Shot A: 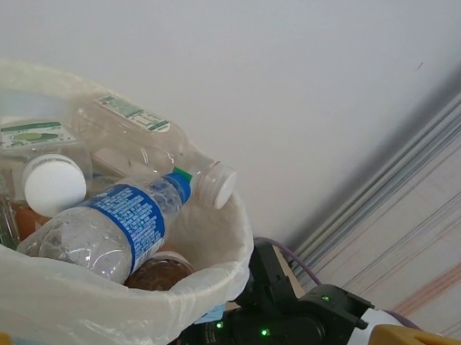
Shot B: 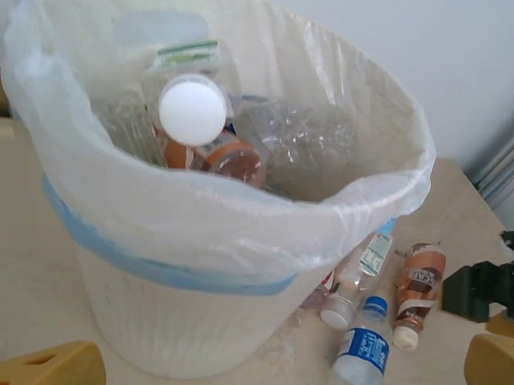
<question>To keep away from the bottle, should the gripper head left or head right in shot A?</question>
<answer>Right.</answer>
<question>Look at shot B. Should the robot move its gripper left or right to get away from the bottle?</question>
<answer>Left.</answer>
